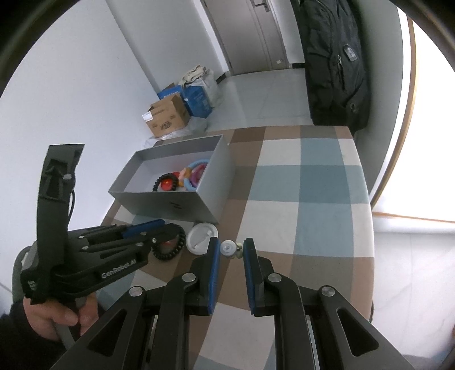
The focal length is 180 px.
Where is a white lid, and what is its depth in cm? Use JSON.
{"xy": [198, 238], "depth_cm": 20.5}
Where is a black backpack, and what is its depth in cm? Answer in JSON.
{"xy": [335, 73], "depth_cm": 26.7}
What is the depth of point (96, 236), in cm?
14.4
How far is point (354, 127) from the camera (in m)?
0.353
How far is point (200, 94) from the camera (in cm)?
124.2
